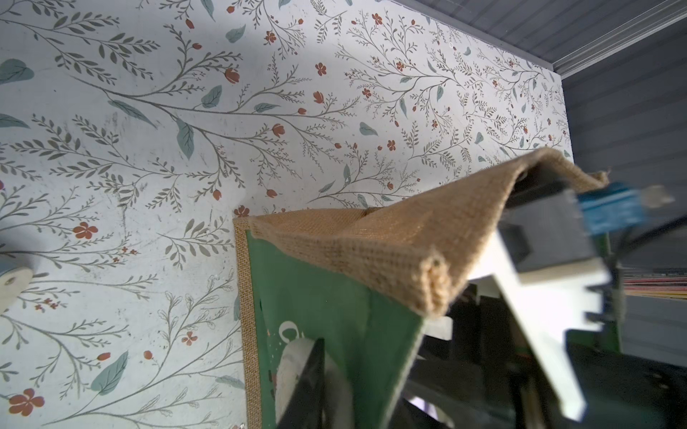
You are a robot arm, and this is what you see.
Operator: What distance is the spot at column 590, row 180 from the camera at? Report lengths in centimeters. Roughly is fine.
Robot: 9cm
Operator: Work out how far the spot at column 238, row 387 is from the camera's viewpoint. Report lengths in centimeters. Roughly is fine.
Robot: 25cm
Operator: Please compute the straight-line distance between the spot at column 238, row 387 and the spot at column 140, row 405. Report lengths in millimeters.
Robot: 82mm
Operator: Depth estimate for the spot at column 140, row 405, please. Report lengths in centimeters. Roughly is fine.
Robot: 22cm
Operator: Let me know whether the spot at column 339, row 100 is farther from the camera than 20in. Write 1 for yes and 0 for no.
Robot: 0
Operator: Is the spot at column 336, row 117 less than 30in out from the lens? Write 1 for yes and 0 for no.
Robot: 1
